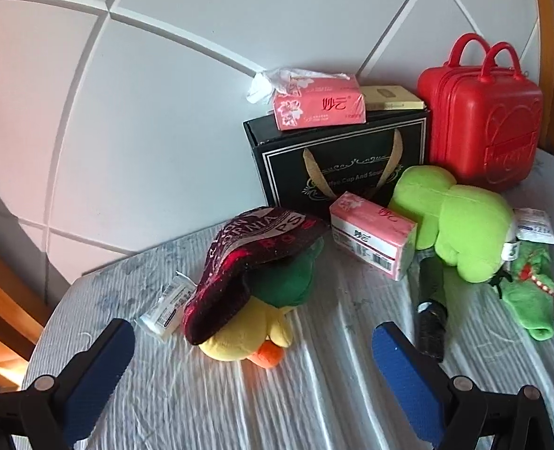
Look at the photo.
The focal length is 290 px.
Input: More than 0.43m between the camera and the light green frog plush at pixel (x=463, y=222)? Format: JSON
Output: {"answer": false}
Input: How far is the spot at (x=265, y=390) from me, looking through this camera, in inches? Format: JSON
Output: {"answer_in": 12.0}
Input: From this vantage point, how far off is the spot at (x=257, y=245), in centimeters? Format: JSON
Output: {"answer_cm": 30.2}
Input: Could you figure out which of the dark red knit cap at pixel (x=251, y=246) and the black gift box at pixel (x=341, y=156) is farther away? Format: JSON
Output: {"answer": "black gift box"}
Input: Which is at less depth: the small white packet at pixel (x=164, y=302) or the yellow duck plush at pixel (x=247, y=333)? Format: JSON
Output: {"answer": "yellow duck plush"}
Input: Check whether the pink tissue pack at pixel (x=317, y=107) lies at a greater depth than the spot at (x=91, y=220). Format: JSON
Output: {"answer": false}
